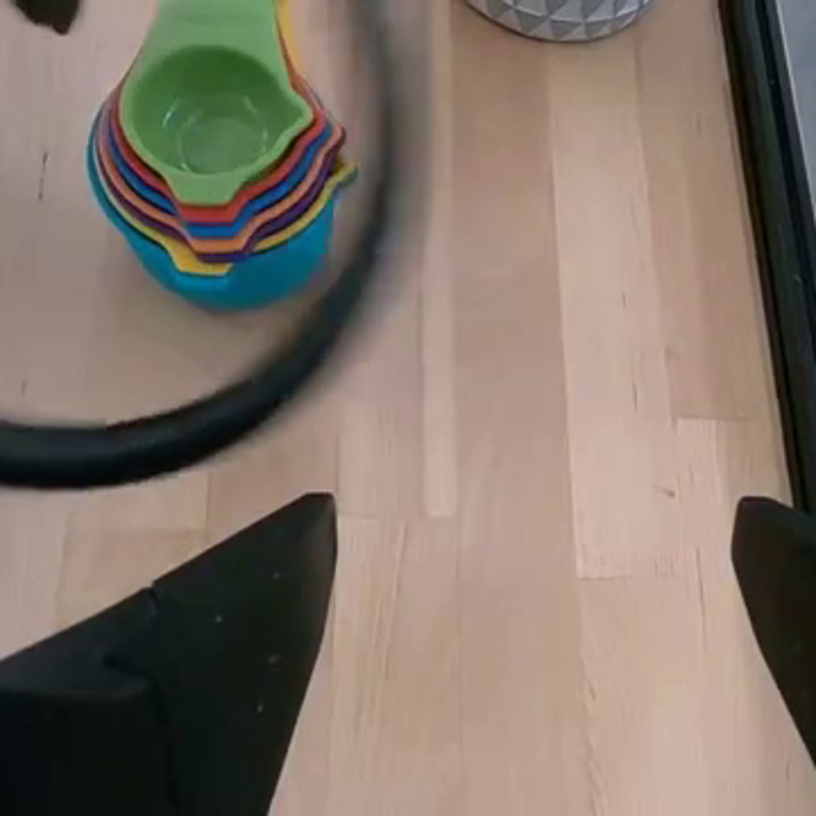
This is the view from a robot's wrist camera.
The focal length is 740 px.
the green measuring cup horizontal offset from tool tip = Left: 0.096 m
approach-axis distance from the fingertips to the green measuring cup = 0.169 m
